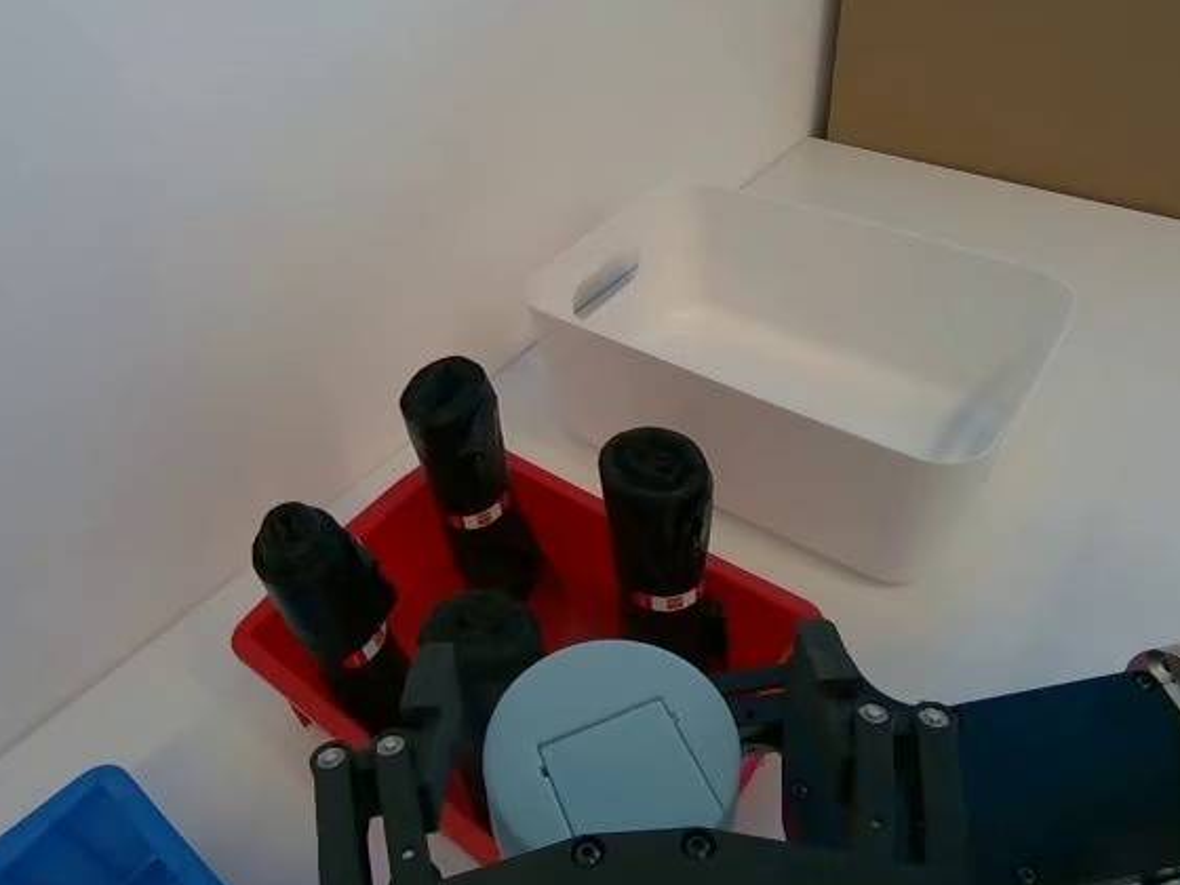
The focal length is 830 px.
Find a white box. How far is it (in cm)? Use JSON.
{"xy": [848, 365], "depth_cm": 62.5}
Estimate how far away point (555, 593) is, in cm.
49.4
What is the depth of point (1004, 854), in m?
0.177
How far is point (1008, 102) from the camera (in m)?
0.798
